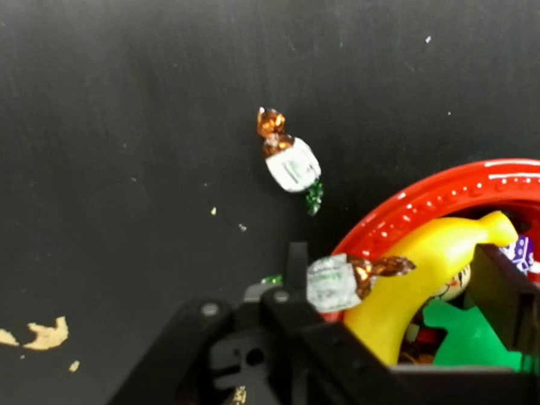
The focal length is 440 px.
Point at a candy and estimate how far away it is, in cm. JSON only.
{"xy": [289, 158], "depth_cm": 19.9}
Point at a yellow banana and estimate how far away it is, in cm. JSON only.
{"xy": [437, 246], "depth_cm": 18.2}
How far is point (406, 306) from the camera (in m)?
0.186
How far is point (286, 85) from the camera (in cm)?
20.5
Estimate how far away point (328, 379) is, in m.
0.086
